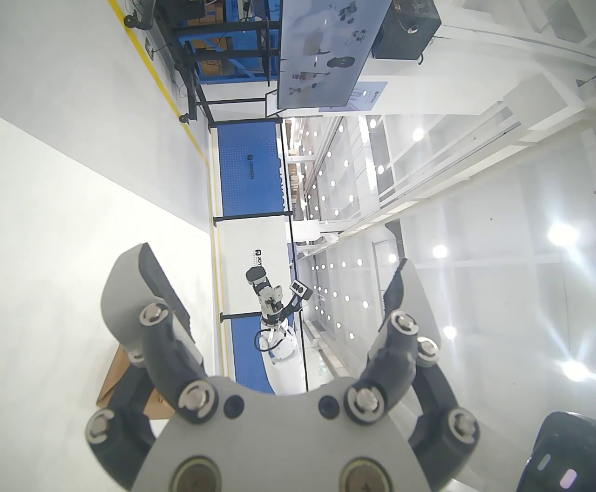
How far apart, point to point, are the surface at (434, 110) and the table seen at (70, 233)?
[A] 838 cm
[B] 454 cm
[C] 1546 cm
B
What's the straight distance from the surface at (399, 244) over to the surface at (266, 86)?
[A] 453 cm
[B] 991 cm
A
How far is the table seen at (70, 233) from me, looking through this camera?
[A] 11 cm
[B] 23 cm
B
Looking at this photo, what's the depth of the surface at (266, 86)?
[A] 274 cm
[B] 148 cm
A
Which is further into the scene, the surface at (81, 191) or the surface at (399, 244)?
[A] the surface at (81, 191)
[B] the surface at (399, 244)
B
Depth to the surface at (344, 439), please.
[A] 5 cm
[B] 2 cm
A
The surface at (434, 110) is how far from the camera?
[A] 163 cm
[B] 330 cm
B
